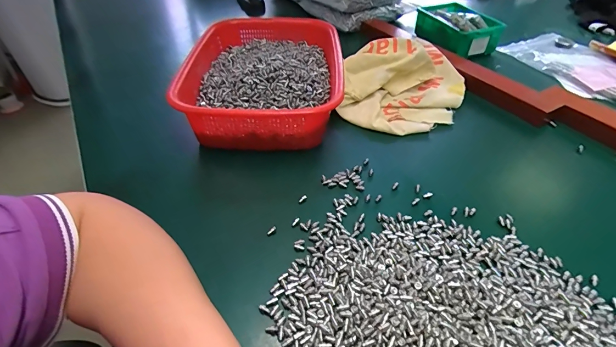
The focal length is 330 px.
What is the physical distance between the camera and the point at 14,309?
19.6cm

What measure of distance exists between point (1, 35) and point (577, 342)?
189.4 centimetres

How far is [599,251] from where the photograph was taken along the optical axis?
1.028 ft

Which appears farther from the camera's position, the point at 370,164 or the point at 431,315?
the point at 370,164

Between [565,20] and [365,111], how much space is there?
0.690 m

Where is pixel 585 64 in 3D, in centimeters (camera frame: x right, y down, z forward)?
(47.2, -18.5, 56.5)

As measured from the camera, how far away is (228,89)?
1.422 ft

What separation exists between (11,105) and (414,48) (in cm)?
201.0

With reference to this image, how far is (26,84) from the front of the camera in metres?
1.622

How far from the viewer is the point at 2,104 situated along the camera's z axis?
1.638 meters

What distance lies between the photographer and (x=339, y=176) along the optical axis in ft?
1.257

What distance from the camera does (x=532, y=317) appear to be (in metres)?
0.262

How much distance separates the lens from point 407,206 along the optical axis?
354mm

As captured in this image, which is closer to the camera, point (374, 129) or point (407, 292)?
point (407, 292)

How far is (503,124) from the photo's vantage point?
1.514 ft

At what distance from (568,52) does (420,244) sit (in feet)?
1.845

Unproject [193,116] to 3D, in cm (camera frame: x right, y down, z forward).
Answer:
(-12.4, -6.2, 36.0)

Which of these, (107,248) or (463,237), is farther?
(463,237)

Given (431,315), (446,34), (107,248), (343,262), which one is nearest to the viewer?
(107,248)

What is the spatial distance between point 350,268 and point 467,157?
223 millimetres

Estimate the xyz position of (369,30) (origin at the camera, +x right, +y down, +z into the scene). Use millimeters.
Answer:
(138, -319, 741)

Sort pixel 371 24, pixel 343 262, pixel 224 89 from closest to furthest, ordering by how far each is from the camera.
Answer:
pixel 343 262, pixel 224 89, pixel 371 24

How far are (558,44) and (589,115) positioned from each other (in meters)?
0.285
